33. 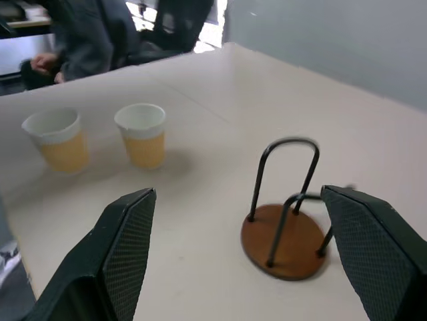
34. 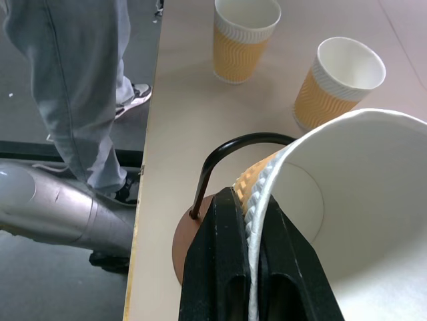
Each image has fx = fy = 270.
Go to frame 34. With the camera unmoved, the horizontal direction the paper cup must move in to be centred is left.
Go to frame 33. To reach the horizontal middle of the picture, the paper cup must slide right.
